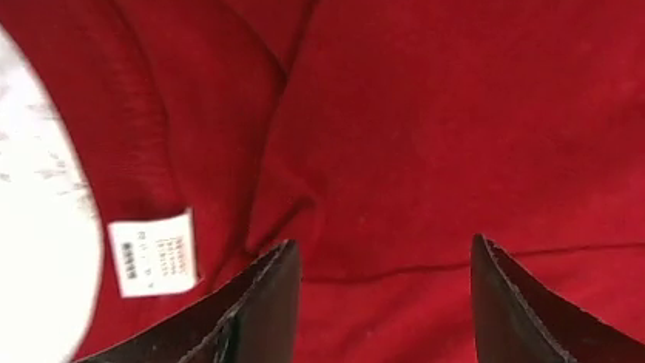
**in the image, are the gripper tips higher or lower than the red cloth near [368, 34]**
Lower

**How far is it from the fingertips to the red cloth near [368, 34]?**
5.6 cm

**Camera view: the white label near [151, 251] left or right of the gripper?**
Left

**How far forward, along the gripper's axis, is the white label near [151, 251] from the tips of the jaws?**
1.5 cm

